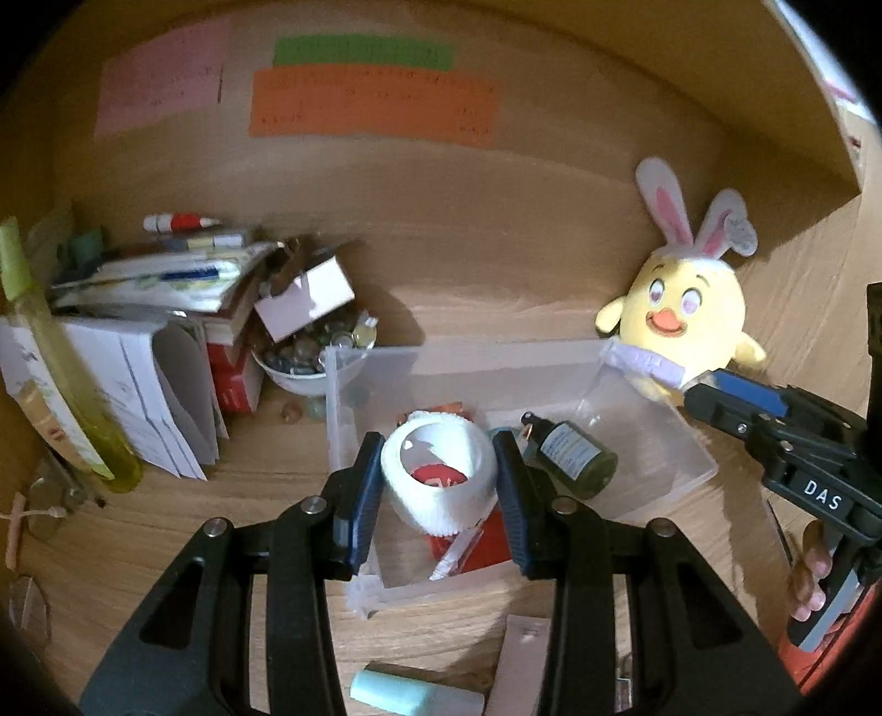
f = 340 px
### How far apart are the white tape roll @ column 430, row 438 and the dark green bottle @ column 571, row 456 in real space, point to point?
about 14.4 cm

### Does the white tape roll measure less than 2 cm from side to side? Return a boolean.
false

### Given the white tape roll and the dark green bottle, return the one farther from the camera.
the dark green bottle

